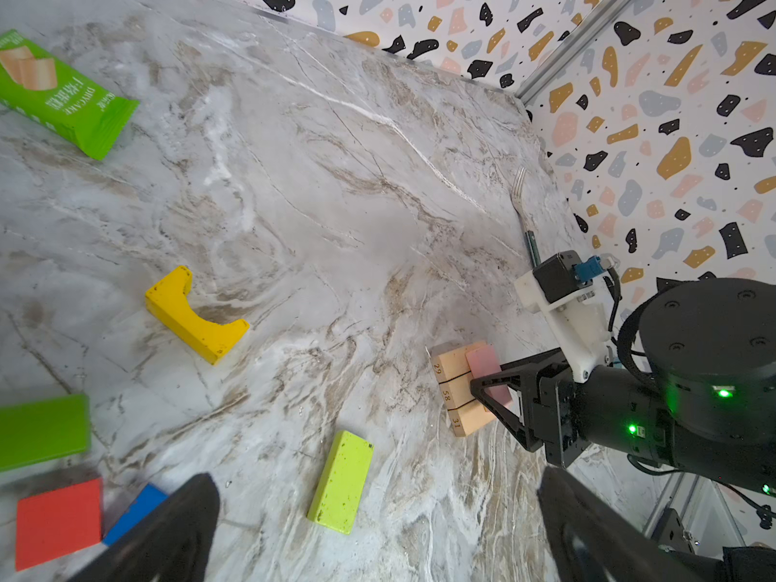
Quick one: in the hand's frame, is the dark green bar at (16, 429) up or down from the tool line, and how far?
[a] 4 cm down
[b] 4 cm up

[a] 4 cm down

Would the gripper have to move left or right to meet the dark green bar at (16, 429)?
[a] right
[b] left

[b] left

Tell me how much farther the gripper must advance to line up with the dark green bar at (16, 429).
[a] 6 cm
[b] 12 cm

[a] 6 cm

